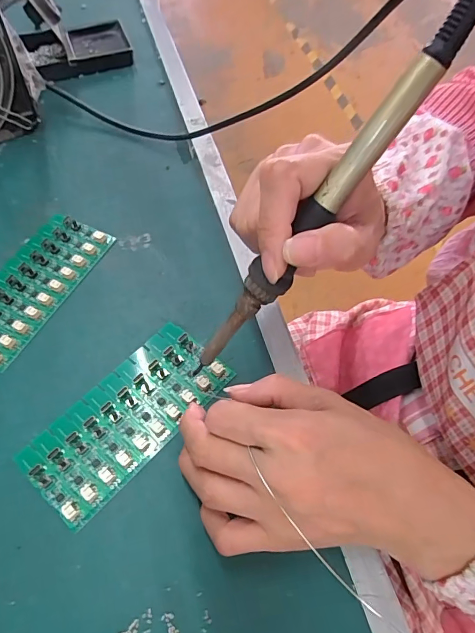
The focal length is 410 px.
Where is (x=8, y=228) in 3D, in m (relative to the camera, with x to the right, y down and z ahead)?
(-0.197, -0.073, 0.338)

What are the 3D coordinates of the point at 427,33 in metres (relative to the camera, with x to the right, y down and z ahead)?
(0.819, -1.228, 2.088)

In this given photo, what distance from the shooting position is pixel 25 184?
0.366 m

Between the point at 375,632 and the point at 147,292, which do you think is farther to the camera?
the point at 147,292

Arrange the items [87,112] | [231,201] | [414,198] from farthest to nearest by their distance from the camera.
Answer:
[87,112], [231,201], [414,198]

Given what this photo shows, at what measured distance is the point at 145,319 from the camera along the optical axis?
0.297m

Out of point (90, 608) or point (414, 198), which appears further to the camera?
point (414, 198)

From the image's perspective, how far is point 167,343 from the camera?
28.4 cm

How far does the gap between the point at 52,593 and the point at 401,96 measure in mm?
286

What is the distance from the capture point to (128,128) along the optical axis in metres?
0.410

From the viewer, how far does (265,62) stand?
6.294 feet

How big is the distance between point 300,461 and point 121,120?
0.372 meters

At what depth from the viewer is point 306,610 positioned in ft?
0.657

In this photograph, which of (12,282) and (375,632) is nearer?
(375,632)

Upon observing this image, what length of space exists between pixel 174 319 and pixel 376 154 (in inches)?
6.55

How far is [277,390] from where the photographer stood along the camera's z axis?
0.227 metres

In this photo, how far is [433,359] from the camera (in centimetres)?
33.2

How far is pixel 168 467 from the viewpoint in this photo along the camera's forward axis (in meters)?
0.240

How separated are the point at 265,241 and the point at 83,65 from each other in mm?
388

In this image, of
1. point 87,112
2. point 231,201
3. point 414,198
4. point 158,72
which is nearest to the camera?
point 414,198

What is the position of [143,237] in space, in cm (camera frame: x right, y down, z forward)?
(-8.0, -6.3, 34.1)

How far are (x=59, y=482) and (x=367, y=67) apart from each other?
219.3 centimetres

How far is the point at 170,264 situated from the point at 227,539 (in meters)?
0.209
